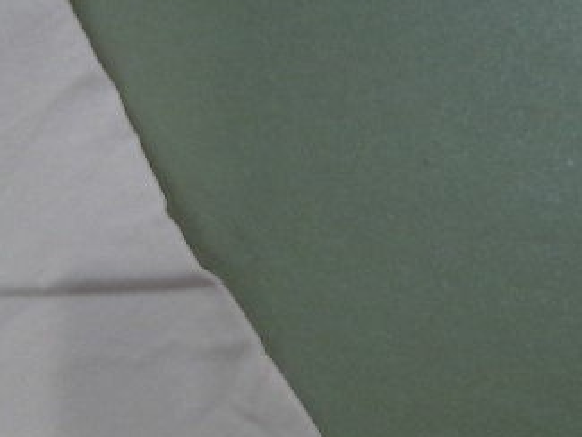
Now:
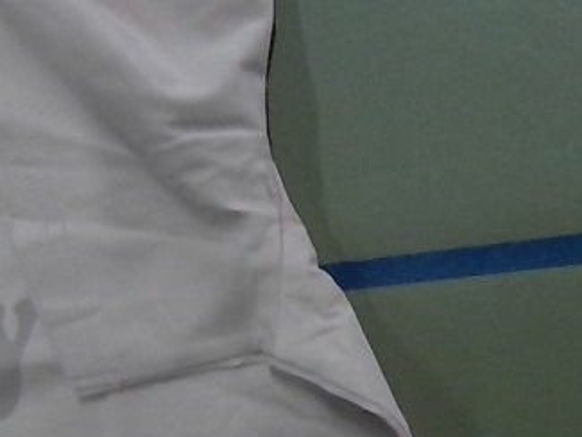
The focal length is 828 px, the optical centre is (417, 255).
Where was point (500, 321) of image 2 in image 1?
out of view
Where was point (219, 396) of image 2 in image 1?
out of view
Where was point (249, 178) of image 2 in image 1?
out of view
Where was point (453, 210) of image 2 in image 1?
out of view
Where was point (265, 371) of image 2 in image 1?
out of view
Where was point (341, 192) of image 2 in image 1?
out of view
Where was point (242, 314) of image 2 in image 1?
out of view
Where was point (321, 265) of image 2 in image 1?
out of view
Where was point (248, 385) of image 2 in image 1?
out of view
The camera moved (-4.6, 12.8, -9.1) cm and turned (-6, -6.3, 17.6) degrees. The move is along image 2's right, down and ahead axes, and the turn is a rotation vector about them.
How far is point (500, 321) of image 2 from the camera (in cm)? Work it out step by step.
Match in image 1: out of view, so can't triangulate
Depth by eye: about 26.7 cm
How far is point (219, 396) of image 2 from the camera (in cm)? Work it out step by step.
Match in image 1: out of view, so can't triangulate
Depth by eye: about 28.0 cm
